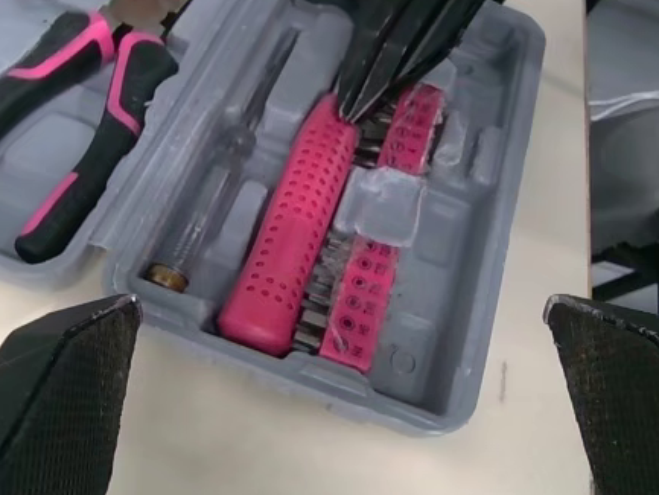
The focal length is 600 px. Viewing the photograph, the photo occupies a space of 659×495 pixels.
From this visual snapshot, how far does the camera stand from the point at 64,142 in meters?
0.210

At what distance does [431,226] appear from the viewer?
0.752ft

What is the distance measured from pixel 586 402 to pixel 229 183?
15.1 cm

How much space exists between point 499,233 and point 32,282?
0.159m

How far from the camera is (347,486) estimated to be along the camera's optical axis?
18.1cm

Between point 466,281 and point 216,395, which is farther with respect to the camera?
point 466,281

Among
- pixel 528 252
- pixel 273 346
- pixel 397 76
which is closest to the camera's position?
pixel 273 346

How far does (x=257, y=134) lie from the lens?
0.229 metres

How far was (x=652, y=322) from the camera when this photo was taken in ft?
0.276

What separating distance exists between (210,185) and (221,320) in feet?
0.177

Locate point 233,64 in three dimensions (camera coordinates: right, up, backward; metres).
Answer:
(-0.037, 0.071, -0.236)

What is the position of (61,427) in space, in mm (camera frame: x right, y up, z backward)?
(-31, -21, -68)

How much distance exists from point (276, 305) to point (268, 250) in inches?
0.76

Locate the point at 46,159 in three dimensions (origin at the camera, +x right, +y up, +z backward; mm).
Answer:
(-98, 31, -205)

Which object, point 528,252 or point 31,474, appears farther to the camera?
point 528,252

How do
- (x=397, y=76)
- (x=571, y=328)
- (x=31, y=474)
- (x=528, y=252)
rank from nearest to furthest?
(x=31, y=474) < (x=571, y=328) < (x=397, y=76) < (x=528, y=252)

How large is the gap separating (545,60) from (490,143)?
3.48 inches

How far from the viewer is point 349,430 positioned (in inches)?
7.48

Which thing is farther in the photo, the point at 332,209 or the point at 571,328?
the point at 332,209

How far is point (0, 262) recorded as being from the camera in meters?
0.177

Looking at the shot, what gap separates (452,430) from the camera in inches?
7.06

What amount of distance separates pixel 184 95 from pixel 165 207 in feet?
0.169

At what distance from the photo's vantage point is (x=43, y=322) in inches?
3.09
